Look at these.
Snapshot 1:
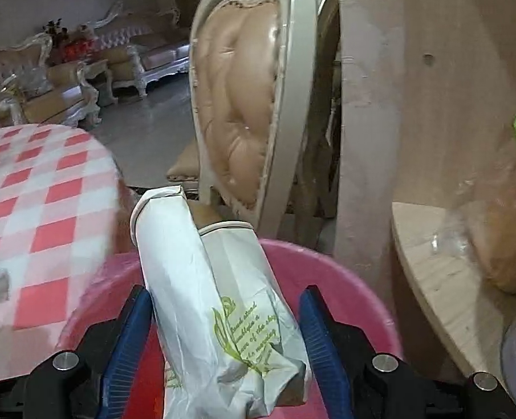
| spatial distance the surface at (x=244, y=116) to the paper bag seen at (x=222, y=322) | 46.2 centimetres |
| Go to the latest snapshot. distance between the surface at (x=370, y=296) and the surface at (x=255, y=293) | 16.3 centimetres |
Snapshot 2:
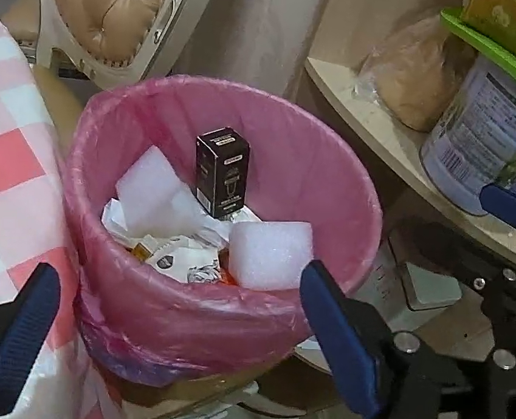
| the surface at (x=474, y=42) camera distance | 22.6 centimetres |
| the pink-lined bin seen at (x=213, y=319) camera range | 19.5 centimetres |
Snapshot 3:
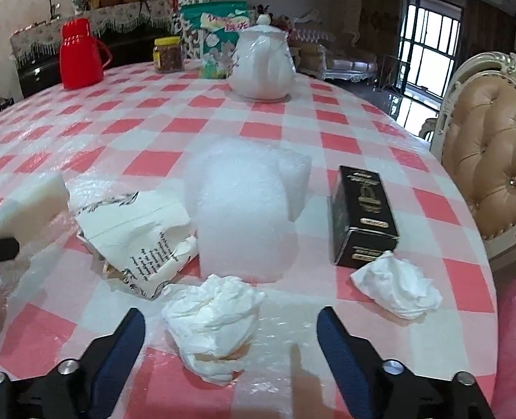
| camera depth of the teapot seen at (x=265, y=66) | 42.2 centimetres |
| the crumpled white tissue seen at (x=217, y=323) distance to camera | 11.9 centimetres |
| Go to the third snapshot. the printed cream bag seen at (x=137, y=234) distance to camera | 14.9 centimetres |
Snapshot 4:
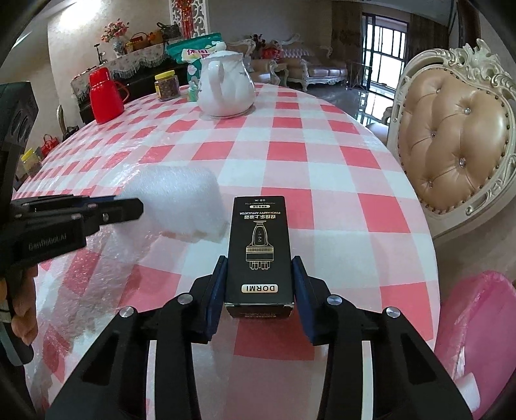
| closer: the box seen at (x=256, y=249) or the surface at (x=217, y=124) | the box seen at (x=256, y=249) |
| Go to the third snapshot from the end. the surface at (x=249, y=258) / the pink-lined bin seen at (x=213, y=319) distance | 13.2 centimetres |
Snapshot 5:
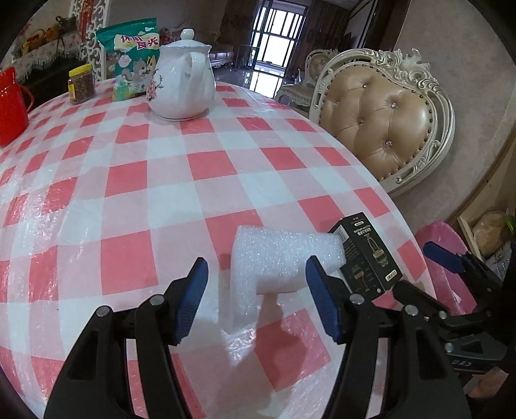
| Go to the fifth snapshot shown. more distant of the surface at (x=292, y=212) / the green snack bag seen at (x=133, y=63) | the green snack bag seen at (x=133, y=63) |
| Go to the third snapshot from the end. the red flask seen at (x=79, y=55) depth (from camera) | 59.3 centimetres |
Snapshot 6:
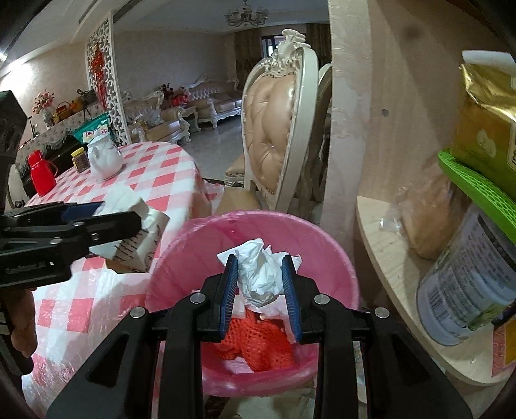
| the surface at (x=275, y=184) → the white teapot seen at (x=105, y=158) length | 54.2 centimetres |
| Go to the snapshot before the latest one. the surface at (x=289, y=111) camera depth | 44.6 centimetres |
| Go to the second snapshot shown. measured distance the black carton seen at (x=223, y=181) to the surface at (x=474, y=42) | 26.3 centimetres |
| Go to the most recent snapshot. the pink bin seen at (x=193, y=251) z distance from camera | 26.8 centimetres |
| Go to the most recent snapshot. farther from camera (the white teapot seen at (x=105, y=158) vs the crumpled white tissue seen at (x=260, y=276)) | the white teapot |
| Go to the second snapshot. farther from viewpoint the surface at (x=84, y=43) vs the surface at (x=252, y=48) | the surface at (x=84, y=43) |
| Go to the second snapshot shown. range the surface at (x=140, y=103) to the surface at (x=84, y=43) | 43.1 centimetres |
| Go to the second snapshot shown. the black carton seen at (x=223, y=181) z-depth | 36.6 centimetres |
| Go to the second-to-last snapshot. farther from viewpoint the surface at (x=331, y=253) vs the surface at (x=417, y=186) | the surface at (x=417, y=186) |
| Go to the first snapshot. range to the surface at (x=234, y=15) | 56.8 centimetres |
